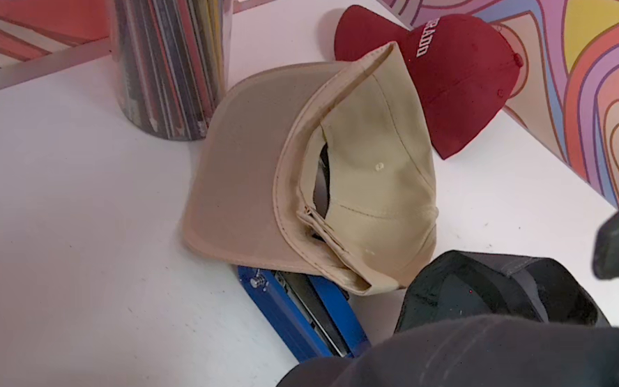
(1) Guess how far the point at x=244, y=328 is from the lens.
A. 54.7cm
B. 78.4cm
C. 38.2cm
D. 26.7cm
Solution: C. 38.2cm
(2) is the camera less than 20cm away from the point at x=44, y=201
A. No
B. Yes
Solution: A. No
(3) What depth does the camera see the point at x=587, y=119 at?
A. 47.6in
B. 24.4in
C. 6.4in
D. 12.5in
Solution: B. 24.4in
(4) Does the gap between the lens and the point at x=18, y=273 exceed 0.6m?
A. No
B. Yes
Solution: A. No
